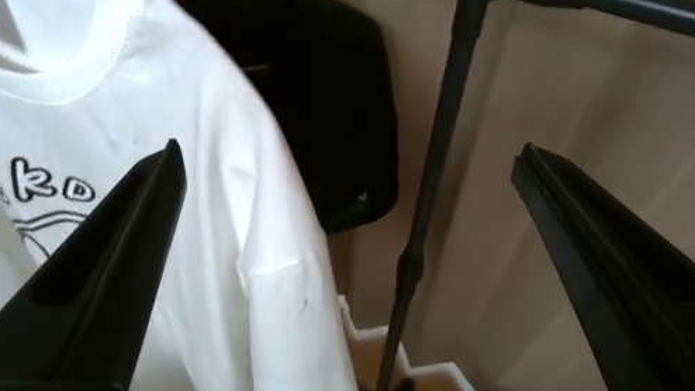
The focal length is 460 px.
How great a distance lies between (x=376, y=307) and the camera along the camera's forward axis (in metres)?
1.317

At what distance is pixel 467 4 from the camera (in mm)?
325

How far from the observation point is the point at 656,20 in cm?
28.0

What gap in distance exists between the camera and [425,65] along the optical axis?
0.697 meters

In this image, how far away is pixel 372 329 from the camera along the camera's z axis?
136.0 cm

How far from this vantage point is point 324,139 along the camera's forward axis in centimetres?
77.8

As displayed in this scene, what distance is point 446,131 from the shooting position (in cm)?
42.7
